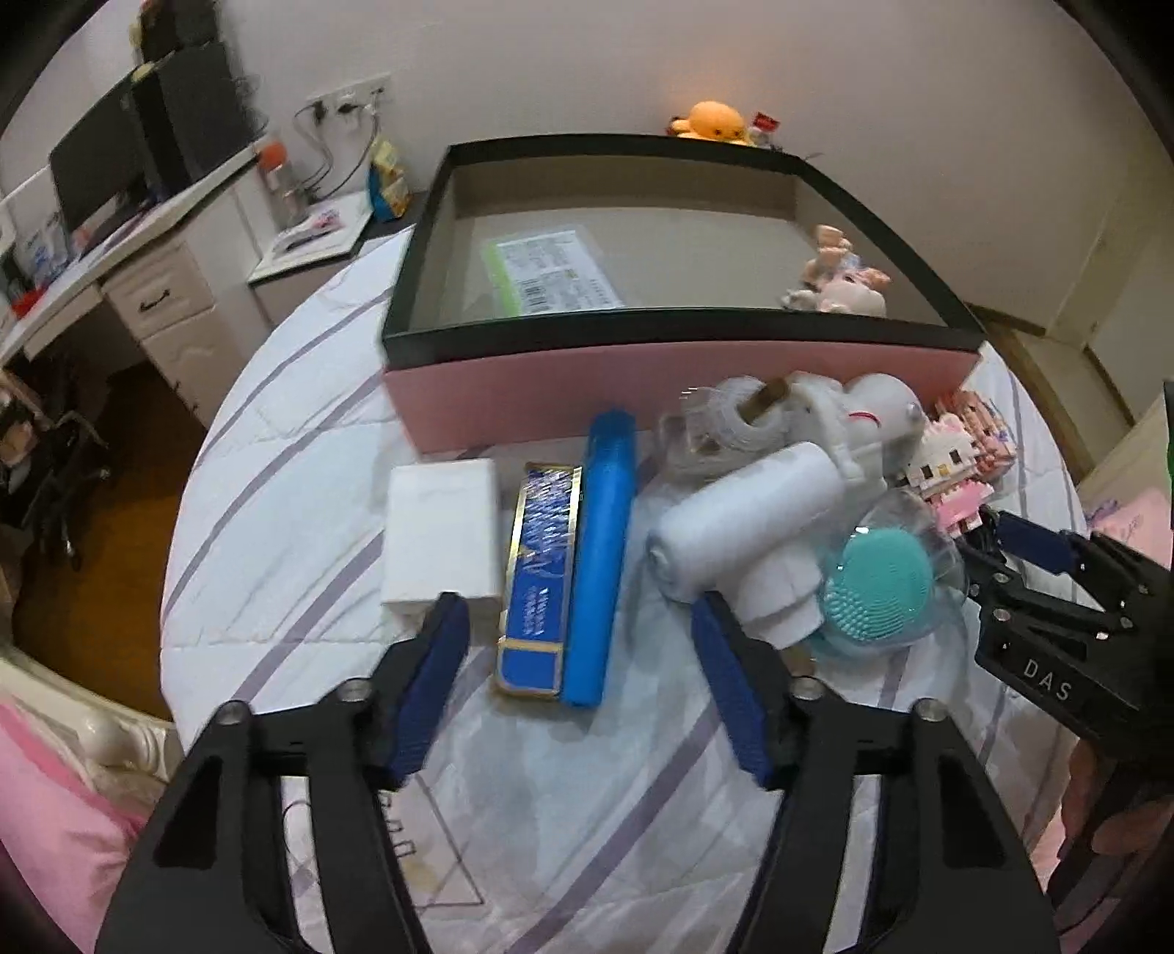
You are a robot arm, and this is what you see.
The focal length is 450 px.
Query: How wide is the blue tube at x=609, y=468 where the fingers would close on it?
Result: 1.4 centimetres
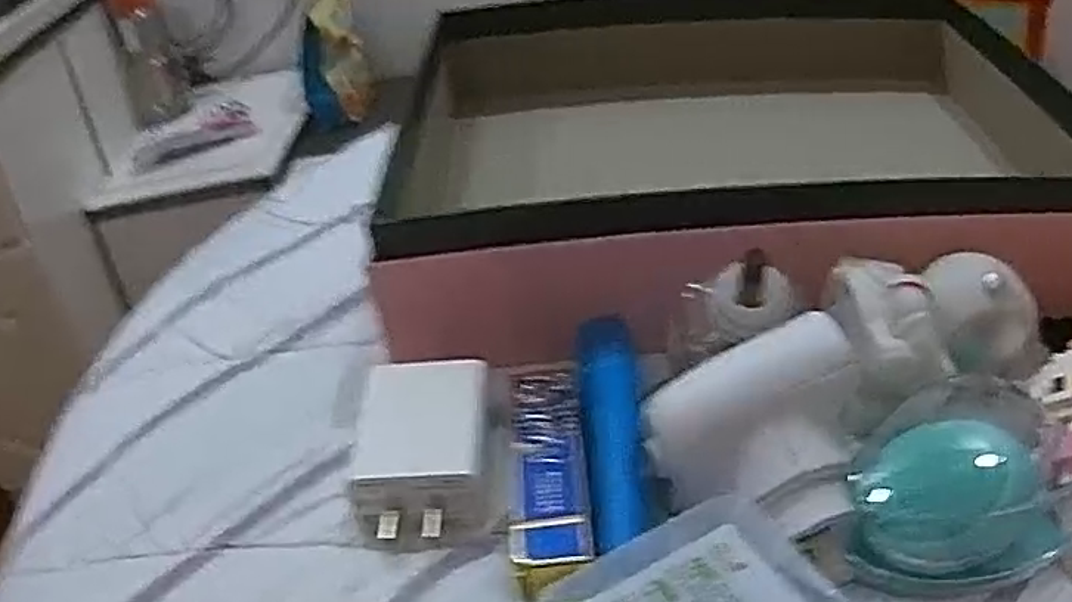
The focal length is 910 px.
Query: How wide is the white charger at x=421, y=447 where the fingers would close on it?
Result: 3.8 centimetres
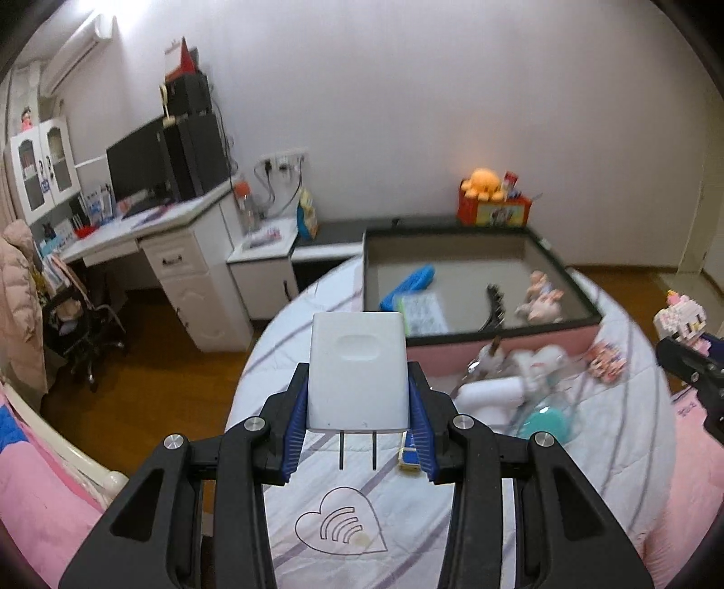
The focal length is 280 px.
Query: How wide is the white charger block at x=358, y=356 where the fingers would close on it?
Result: 3.7 centimetres
